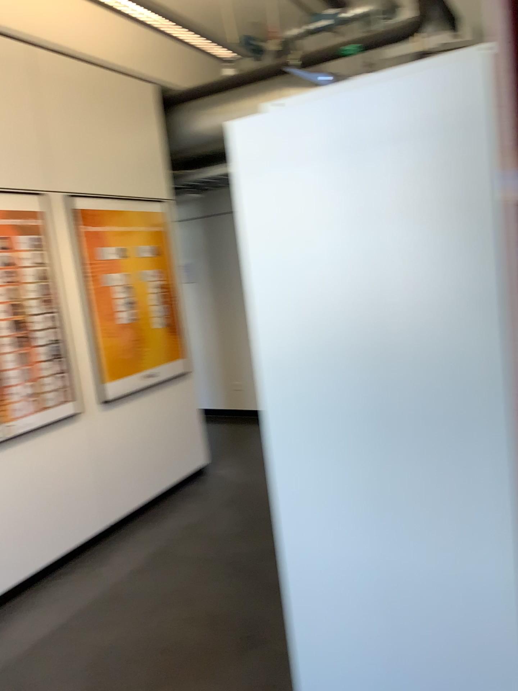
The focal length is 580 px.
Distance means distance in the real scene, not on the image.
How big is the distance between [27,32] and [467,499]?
330 cm

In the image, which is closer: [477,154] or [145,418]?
[477,154]

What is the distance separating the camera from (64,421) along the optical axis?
330 cm

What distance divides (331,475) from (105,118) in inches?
125

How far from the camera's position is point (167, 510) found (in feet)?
12.7

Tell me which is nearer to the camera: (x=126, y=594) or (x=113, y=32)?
(x=126, y=594)

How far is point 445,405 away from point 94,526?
2.94 meters

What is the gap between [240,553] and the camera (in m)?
3.21

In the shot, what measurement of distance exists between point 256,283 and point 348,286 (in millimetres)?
219

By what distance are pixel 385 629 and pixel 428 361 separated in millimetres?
593

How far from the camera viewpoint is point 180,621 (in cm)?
266

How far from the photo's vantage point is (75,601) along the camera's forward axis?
2.92 meters

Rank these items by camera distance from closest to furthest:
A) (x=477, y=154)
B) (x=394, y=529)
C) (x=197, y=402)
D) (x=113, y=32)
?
(x=477, y=154) < (x=394, y=529) < (x=113, y=32) < (x=197, y=402)

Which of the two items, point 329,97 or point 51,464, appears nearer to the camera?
point 329,97

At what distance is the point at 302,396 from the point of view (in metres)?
1.22

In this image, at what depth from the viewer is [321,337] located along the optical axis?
3.86 ft

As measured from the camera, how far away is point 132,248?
3.82 meters

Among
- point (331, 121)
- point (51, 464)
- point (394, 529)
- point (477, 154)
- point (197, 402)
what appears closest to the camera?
point (477, 154)

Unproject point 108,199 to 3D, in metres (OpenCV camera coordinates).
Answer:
(-0.95, -0.87, 3.64)

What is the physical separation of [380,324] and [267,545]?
2.48 metres

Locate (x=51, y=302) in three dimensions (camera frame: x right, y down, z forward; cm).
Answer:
(-116, -20, 322)

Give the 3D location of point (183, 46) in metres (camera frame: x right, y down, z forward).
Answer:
(-0.54, -2.13, 4.20)

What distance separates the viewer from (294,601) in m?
1.33
